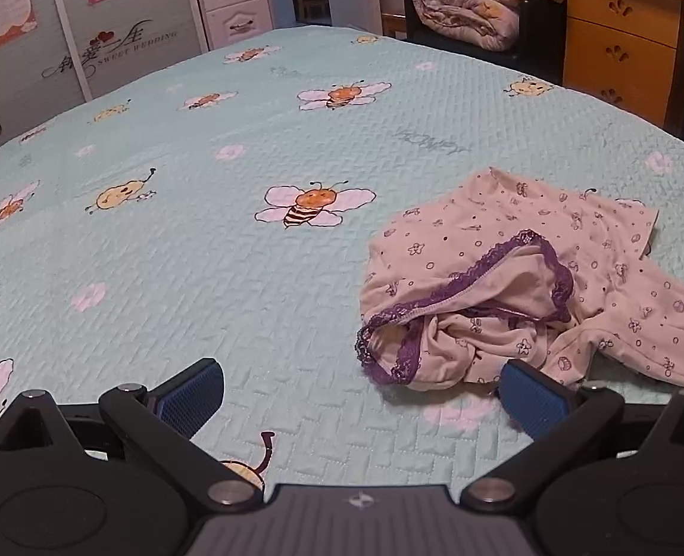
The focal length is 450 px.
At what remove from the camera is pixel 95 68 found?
72.04 inches

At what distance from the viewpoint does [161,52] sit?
1.98 meters

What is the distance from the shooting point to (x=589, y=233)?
1.389 ft

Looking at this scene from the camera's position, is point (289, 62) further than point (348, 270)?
Yes

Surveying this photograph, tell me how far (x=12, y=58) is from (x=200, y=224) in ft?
6.72

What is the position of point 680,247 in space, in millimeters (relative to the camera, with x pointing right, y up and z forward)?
(385, 30, 396)

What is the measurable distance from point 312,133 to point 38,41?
1.95 m

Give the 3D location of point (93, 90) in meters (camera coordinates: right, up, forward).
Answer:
(-1.302, 0.947, 1.886)

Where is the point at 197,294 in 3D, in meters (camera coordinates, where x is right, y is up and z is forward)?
(-0.151, -0.018, 0.448)

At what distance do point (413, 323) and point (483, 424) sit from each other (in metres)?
0.10

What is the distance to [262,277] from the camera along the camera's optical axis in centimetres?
45.4

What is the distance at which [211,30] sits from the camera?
203.6 centimetres

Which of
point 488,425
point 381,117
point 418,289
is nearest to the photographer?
point 488,425

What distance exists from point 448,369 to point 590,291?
0.516ft

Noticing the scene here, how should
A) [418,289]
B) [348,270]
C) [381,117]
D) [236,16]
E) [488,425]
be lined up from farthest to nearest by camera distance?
[236,16]
[381,117]
[348,270]
[418,289]
[488,425]

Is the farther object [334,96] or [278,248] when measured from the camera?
[334,96]

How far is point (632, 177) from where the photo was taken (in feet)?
1.68

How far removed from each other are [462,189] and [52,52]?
2224mm

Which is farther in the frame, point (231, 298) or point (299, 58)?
point (299, 58)

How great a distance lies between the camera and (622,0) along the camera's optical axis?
927 millimetres

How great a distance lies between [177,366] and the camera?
37.8 centimetres

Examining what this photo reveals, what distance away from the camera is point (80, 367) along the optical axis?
0.39 metres

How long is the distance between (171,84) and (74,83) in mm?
1215
